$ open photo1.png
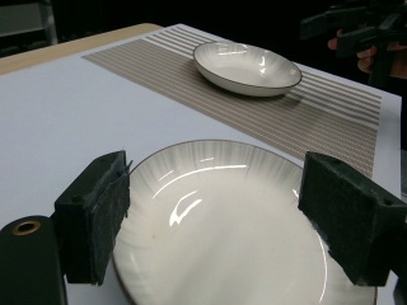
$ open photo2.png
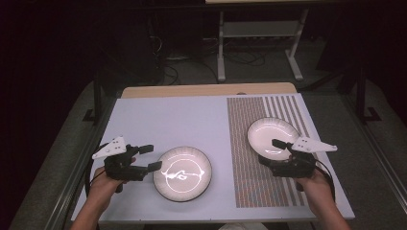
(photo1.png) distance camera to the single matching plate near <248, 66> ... 525 mm.
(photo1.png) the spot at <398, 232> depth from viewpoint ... 71 mm.
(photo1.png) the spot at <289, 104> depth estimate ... 435 mm.
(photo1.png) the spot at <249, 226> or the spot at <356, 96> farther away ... The spot at <356, 96>.
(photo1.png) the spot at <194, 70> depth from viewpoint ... 478 mm.
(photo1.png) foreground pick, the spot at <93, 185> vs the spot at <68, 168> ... The spot at <93, 185>.
